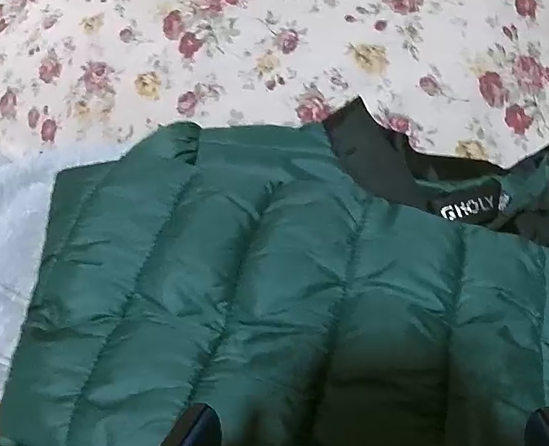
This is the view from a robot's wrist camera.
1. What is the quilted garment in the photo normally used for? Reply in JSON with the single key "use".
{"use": "keeping the wearer's body warm"}
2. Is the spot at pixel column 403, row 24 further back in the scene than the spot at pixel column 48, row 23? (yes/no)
No
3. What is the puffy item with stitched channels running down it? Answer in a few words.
A quilted jacket or vest
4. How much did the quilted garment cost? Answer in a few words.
Can't tell from the photo
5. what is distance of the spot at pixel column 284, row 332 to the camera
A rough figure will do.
18 cm
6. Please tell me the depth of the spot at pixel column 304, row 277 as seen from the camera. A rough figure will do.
20 cm
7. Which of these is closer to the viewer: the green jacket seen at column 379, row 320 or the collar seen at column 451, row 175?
The green jacket
